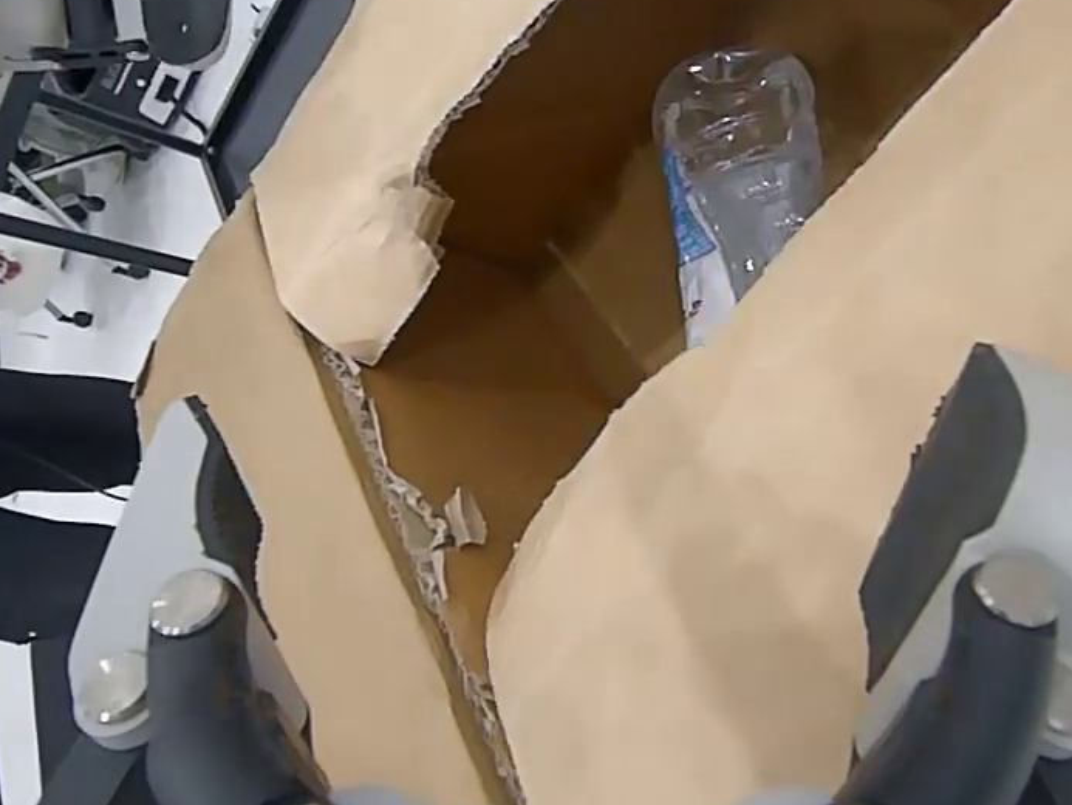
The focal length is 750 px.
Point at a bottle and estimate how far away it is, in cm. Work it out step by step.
Pixel: (730, 116)
Opposite edges: (670, 204), (820, 181)
Apparent size = √((820 - 670)² + (204 - 181)²) = 152 px
Real size ≈ 6.0 cm
Depth = focal length · real size / apparent size = 750 · 6.0 / 152 = 29.6 cm
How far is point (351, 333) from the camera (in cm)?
24.0
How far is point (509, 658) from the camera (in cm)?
18.7
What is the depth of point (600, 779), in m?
0.161
